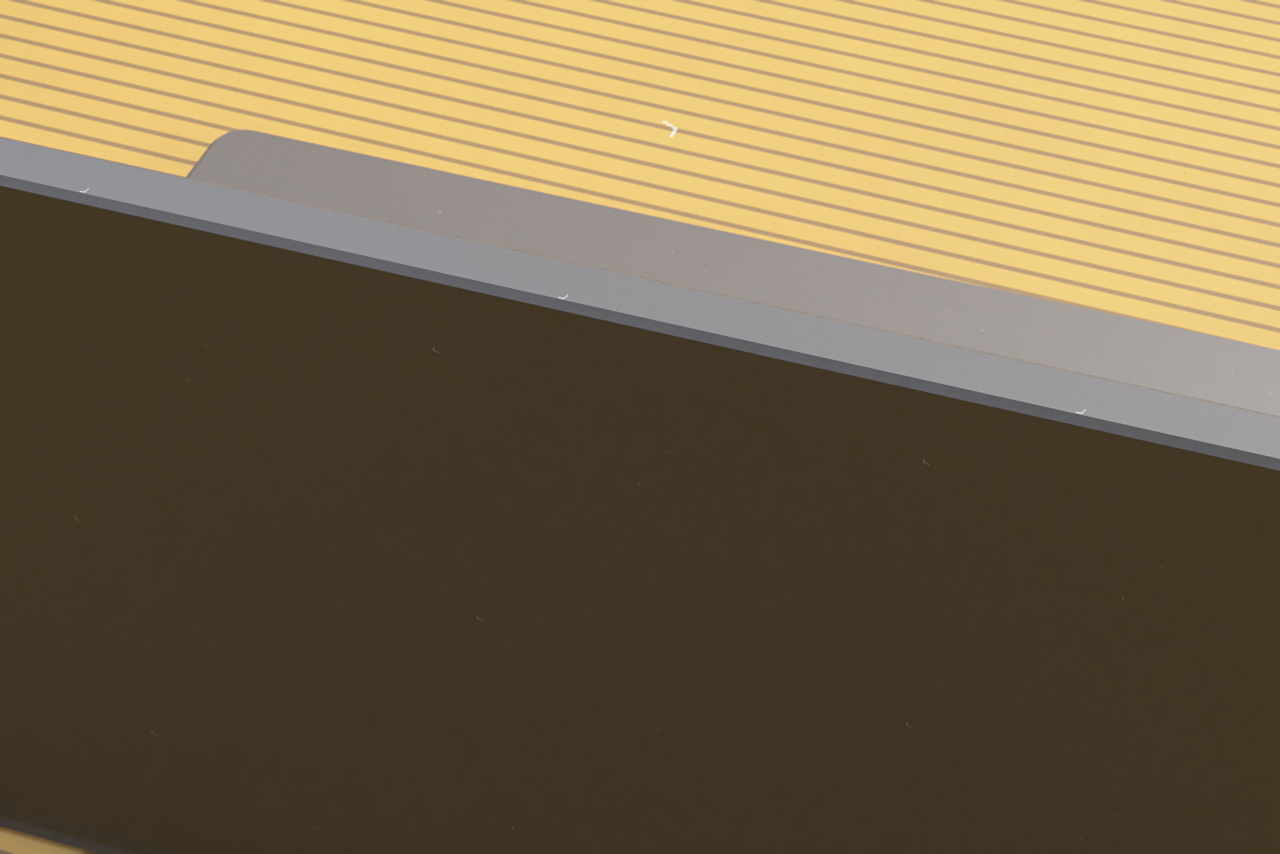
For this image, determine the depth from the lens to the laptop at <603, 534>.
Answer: Somewhere near 40.6cm.
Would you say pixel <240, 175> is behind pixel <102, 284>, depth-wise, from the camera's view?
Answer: yes
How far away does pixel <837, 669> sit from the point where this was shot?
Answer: It's roughly 41.6cm from the lens.
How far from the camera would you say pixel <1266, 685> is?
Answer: Looks like 38.5cm.
